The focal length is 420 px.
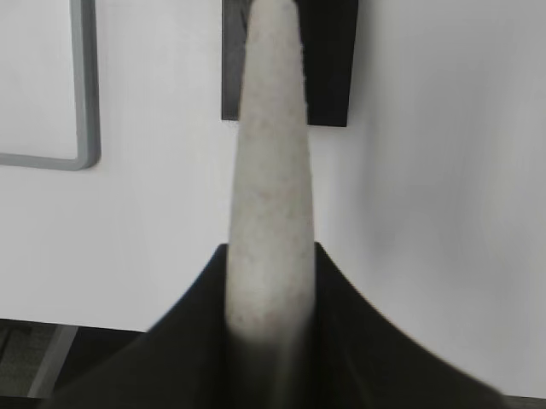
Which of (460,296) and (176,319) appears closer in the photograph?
(176,319)

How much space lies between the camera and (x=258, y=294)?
0.079 meters

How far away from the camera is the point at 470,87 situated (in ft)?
0.829

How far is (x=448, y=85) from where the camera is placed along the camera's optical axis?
253 millimetres

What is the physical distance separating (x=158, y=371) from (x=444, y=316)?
278mm

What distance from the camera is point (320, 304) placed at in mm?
86

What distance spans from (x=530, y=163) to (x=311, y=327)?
239 mm

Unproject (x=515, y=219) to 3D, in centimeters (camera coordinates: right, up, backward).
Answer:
(15.7, -2.0, -27.4)

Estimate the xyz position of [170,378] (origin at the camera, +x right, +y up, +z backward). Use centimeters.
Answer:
(-1.5, -2.8, -6.1)

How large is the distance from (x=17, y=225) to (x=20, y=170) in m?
0.041

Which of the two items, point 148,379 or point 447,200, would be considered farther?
point 447,200

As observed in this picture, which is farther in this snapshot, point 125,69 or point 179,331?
point 125,69

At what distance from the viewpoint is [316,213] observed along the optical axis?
0.280 m

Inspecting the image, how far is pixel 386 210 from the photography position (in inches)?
10.92

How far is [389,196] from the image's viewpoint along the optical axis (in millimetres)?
275

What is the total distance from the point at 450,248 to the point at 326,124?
0.119 meters

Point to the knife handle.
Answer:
(268, 169)

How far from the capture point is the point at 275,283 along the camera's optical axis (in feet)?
0.261
